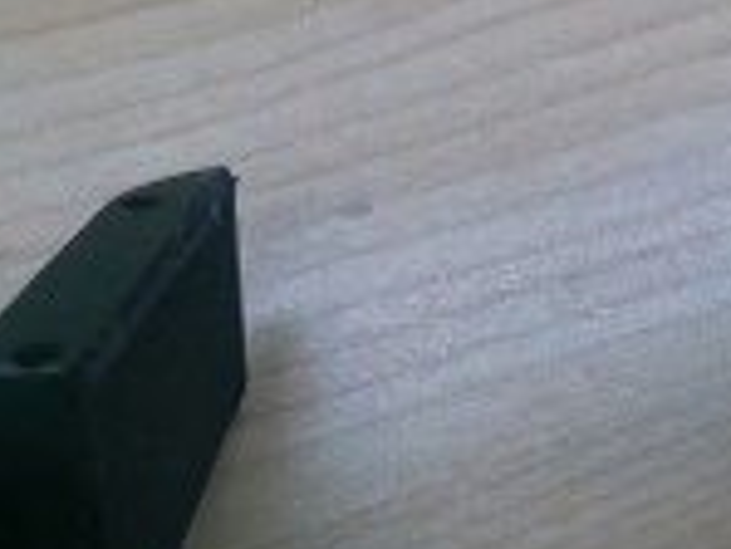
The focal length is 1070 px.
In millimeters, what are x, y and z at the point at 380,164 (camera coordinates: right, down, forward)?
(2, -13, 121)

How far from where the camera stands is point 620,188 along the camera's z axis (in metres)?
0.118

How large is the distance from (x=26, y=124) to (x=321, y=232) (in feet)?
0.124

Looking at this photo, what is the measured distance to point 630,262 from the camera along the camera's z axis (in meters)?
0.114

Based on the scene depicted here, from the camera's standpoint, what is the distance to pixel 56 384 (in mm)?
65

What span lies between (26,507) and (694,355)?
69 millimetres

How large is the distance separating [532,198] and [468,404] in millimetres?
25

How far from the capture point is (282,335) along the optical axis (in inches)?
4.50

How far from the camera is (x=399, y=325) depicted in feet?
0.372

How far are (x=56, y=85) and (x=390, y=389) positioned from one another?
5.5 cm

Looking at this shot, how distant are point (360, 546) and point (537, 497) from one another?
0.058 feet

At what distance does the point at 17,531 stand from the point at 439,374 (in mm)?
51

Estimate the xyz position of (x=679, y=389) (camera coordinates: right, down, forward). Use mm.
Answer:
(32, 12, 108)

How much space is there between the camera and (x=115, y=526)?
0.070 meters

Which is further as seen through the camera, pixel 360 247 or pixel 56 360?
pixel 360 247

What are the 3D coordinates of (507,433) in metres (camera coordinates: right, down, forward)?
(0.015, 0.016, 0.108)

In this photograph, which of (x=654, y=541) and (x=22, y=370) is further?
(x=654, y=541)

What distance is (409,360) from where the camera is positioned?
11.2 cm

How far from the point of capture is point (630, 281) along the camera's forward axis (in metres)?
0.113

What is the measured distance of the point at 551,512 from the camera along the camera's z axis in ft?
0.343
